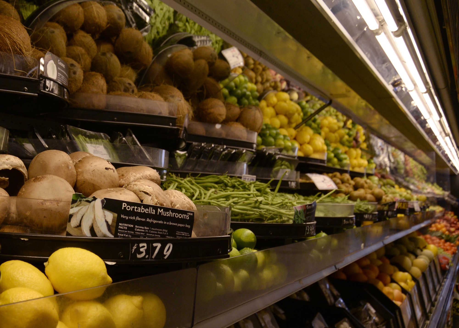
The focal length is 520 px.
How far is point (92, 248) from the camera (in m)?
0.737
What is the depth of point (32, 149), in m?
0.981
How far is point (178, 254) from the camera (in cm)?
79.8
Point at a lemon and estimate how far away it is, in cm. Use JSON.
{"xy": [77, 272], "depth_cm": 70.1}
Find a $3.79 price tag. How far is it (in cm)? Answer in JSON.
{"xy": [150, 250], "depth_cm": 76.7}
